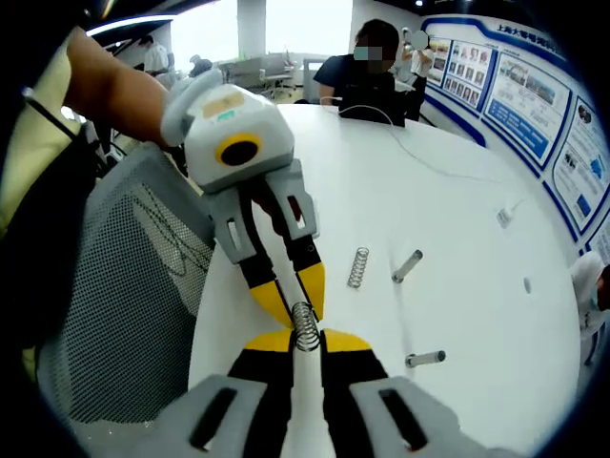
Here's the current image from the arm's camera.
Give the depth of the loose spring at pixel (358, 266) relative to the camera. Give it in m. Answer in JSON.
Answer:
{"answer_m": 0.241}
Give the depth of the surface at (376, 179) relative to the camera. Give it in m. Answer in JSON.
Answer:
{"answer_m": 0.355}
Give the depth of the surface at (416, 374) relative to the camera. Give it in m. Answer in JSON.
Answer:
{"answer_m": 0.162}
